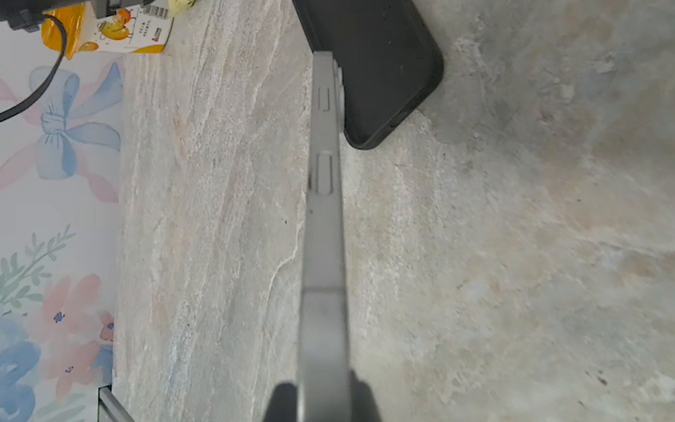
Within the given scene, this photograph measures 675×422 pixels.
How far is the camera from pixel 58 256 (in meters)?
0.662

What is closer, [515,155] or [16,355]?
[515,155]

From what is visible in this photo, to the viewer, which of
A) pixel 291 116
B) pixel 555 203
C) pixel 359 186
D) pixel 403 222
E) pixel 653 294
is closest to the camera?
pixel 653 294

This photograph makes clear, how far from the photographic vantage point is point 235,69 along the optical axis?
0.407m

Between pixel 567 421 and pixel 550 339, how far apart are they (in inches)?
1.09

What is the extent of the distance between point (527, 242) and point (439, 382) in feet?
0.265

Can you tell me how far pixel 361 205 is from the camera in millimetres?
292

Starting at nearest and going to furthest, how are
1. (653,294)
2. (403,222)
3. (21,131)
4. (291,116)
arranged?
1. (653,294)
2. (403,222)
3. (291,116)
4. (21,131)

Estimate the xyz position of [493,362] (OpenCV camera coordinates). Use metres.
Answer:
(0.067, 0.059, 0.231)

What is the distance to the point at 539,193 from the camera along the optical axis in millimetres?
209

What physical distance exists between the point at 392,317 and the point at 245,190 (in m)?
0.171

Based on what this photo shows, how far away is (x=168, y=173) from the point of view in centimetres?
52.1

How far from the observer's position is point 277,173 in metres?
0.360

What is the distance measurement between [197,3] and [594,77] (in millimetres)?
387

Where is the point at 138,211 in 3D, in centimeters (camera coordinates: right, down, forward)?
(-23.8, -0.4, 59.4)

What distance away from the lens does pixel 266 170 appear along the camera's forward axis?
37.2cm

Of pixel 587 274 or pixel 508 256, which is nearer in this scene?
pixel 587 274

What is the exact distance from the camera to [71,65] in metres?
0.654

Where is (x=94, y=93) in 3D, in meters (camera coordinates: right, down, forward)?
(-0.342, -0.157, 0.674)

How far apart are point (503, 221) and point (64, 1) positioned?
247 millimetres

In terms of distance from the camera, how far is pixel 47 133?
643 mm

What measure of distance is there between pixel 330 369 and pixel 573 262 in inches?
5.88

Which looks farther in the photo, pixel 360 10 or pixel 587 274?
pixel 360 10
